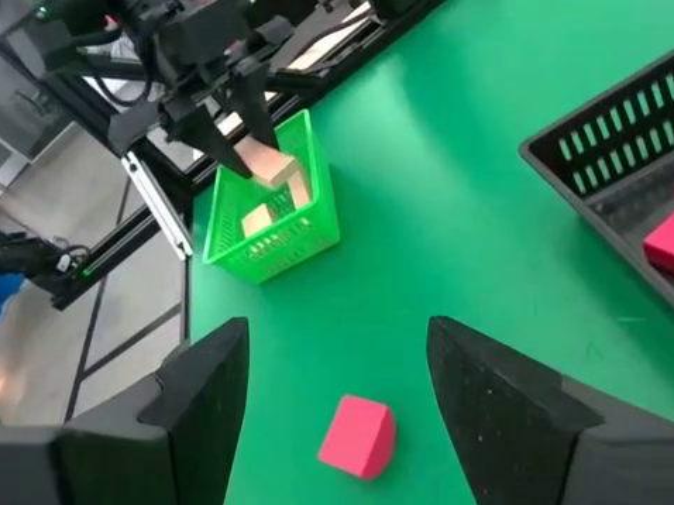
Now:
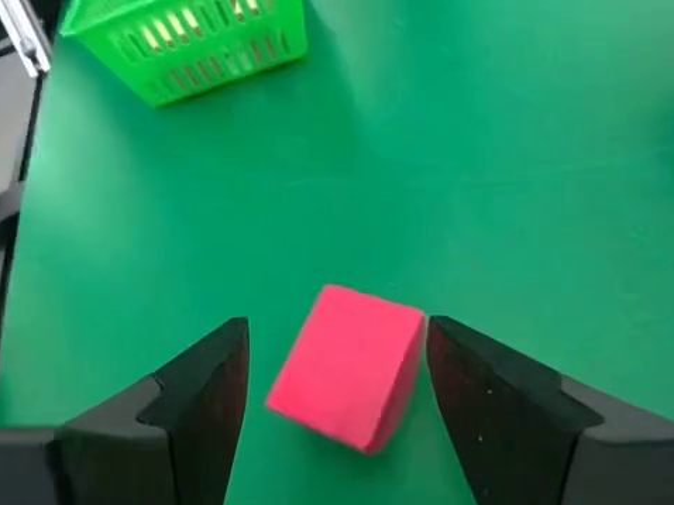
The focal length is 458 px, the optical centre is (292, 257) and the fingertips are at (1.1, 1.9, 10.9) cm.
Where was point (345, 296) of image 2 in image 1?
[354, 400]
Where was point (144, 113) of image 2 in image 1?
[253, 286]
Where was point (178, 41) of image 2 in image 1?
[270, 248]
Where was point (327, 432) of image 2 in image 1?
[347, 470]
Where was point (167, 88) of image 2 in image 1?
[264, 273]
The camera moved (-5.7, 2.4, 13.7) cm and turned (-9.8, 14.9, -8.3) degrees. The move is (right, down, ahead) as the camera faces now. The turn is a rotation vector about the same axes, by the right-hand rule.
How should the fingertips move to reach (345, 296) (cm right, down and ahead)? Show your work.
Same point in image 1: (354, 400)
Lens distortion: small
With the camera's turn undone = (354, 400) rotated by (9.8, -14.9, 8.3) degrees = (219, 316)
Disparity in x = 219 - 345 = -126 px
Pixels from centre = 219 - 292 = -73 px
Depth = (focal length · move right - pixels from centre · move ahead) / disparity = (458 · (-5.7) - (-73) · 13.7) / (-126) = (-2610.6 - (-1000.1)) / (-126) = -1610.5 / (-126) = 12.8 cm
Right of the camera = (x - centre x) · depth / focal length = (345 - 292) · 12.8 / 458 = 1.5 cm
Down from the camera = (y - centre y) · depth / focal length = (296 - 257) · 12.8 / 458 = 1.1 cm
From the fingertips = (right, down, depth) - fingertips = (1.5, 1.1, 12.8) - (1.1, 1.9, 10.9) = (0.4, -0.8, 1.9) cm
Between the fingers? no
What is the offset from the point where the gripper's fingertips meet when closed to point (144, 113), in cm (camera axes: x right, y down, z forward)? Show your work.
Same point in image 1: (253, 286)
Lens distortion: small
With the camera's turn undone = (253, 286) rotated by (9.8, -14.9, 8.3) degrees = (129, 191)
Disparity in y = 191 - 113 = 78 px
Pixels from centre = 191 - 257 = -66 px
Depth = (focal length · move down - pixels from centre · move ahead) / disparity = (458 · 2.4 - (-66) · 13.7) / 78 = (1099.2 - (-904.2)) / 78 = 2003.4 / 78 = 25.7 cm
Right of the camera = (x - centre x) · depth / focal length = (144 - 292) · 25.7 / 458 = -8.3 cm
Down from the camera = (y - centre y) · depth / focal length = (113 - 257) · 25.7 / 458 = -8.1 cm
From the fingertips = (right, down, depth) - fingertips = (-8.3, -8.1, 25.7) - (1.1, 1.9, 10.9) = (-9.4, -10.0, 14.8) cm
Between the fingers? no
